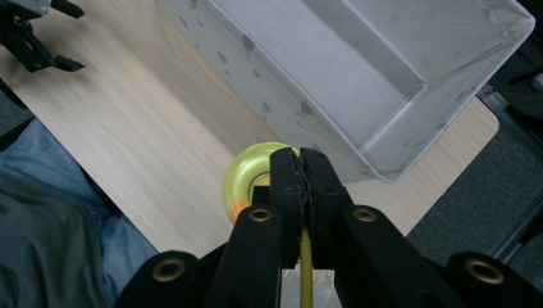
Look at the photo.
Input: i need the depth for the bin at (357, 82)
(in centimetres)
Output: It's about 50.1 centimetres away.
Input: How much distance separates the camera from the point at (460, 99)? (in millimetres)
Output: It's roughly 320 millimetres from the lens.
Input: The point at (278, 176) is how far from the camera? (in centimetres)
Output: The depth is 9.2 centimetres.
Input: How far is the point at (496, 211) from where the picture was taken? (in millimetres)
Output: It's 1136 millimetres away.
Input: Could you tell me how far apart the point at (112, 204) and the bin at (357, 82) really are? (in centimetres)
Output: Approximately 51.1 centimetres.
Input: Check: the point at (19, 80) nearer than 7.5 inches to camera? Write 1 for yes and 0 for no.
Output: 0
